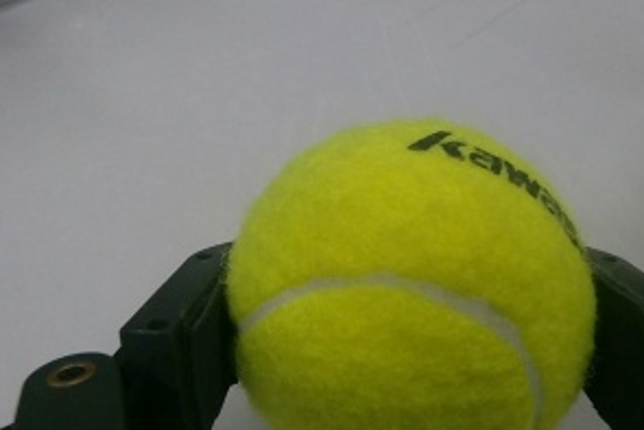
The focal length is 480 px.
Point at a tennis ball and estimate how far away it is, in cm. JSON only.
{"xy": [411, 289], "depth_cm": 5.2}
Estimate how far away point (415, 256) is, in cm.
5.2
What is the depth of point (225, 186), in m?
0.158
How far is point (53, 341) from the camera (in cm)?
12.5
